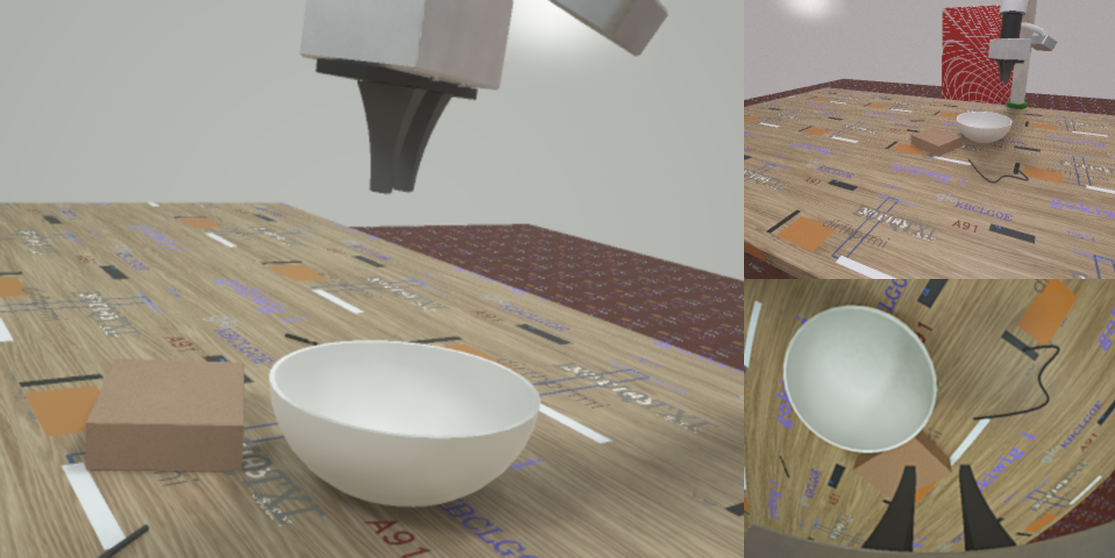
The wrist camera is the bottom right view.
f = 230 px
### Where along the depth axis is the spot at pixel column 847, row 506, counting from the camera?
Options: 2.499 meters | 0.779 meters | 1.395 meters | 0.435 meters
0.435 meters

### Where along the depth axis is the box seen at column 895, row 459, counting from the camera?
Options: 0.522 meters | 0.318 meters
0.318 meters

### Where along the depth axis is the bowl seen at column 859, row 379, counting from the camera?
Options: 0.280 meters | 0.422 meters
0.280 meters

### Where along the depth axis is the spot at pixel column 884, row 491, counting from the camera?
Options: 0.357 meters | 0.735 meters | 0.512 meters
0.357 meters

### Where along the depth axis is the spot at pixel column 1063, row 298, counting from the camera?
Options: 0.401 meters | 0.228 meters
0.228 meters

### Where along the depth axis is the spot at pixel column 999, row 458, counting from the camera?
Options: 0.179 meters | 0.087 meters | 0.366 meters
0.366 meters

